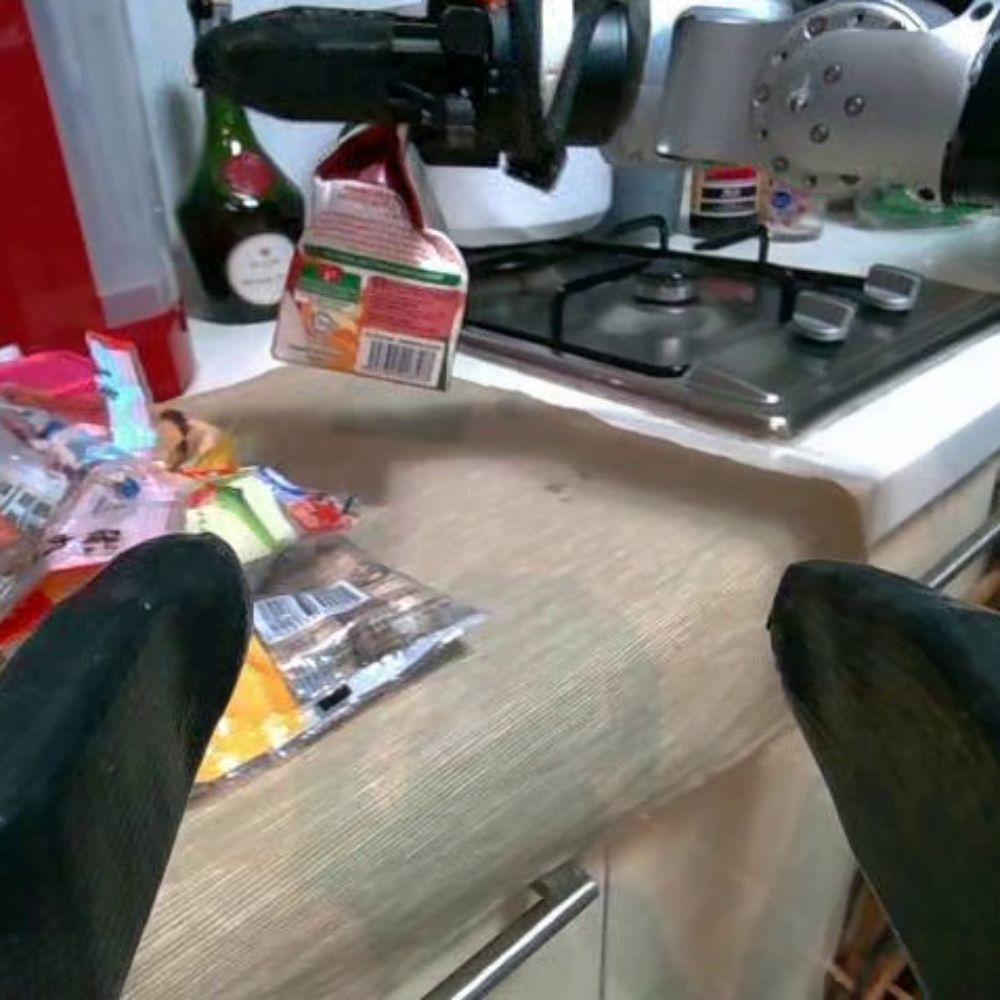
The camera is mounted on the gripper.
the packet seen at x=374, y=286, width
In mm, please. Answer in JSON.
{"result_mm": 56}
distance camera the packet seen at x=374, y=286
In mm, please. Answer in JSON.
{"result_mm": 287}
